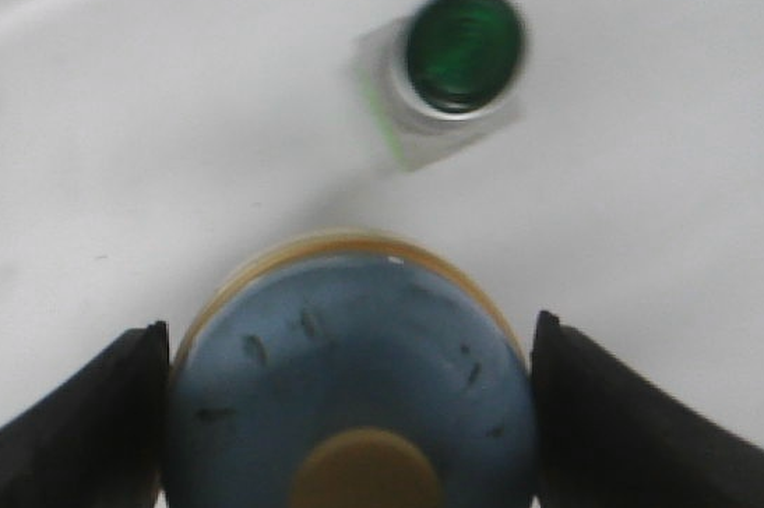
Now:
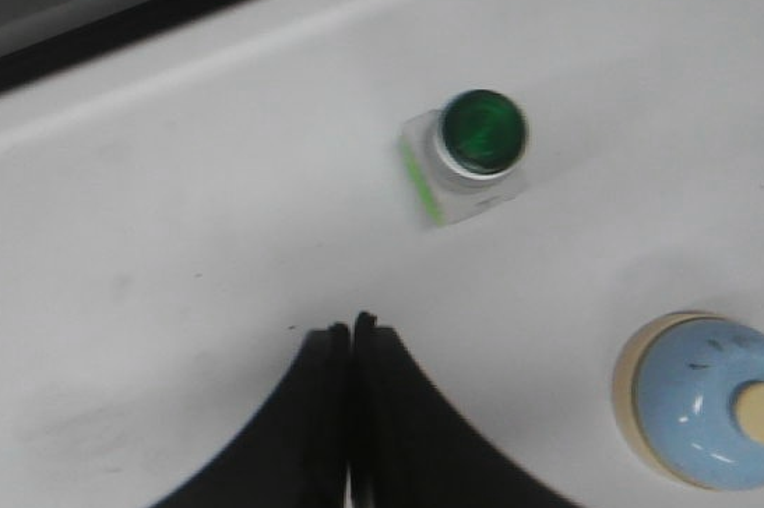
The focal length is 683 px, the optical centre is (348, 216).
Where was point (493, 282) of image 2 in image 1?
[486, 231]
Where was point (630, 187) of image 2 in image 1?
[655, 97]
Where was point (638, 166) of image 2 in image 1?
[665, 69]
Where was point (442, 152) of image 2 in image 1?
[402, 86]
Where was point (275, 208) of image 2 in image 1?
[205, 160]
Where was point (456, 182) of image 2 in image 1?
[422, 122]
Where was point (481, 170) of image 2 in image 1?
[456, 107]
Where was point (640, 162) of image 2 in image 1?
[667, 63]
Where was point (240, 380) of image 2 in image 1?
hidden
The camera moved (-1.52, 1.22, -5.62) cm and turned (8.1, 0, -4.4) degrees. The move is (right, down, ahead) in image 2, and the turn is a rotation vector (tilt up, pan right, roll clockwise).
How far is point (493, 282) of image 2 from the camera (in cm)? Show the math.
Same point in image 1: (486, 231)
Lens distortion: small
Corrected for the turn = (486, 231) rotated by (-8.1, 0, 4.4) degrees = (483, 339)
Parallax in y = 339 − 282 = 57 px
Pixels from centre = 339 − 216 = 123 px
Depth = (focal length × move down − pixels from centre × move ahead) ÷ parallax = (683 × 1.22 − 123 × (-5.62)) ÷ 57 = (833.26 − (-691.26)) ÷ 57 = 1524.52 ÷ 57 = 26.7 cm
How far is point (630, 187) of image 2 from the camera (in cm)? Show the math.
Same point in image 1: (655, 97)
Lens distortion: small
Corrected for the turn = (655, 97) rotated by (-8.1, 0, 4.4) degrees = (656, 218)
Parallax in y = 218 − 187 = 31 px
Pixels from centre = 218 − 216 = 2 px
Depth = (focal length × move down − pixels from centre × move ahead) ÷ parallax = (683 × 1.22 − 2 × (-5.62)) ÷ 31 = (833.26 − (-11.24)) ÷ 31 = 844.5 ÷ 31 = 27.2 cm
